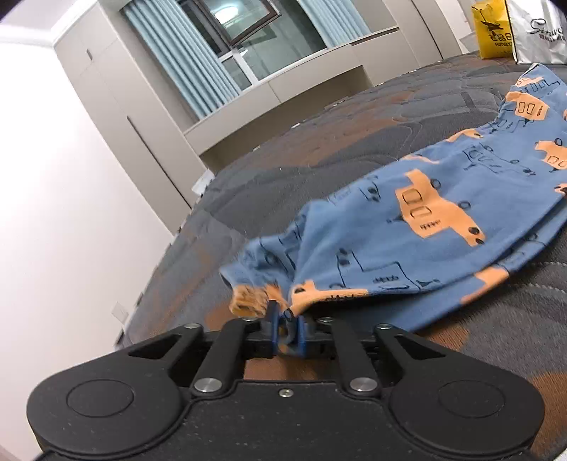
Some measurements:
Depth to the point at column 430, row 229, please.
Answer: That's 0.172 m.
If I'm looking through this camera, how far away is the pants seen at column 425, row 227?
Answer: Close to 0.176 m.
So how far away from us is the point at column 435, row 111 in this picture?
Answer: The depth is 0.445 m.
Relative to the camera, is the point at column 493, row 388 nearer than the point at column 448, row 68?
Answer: Yes.
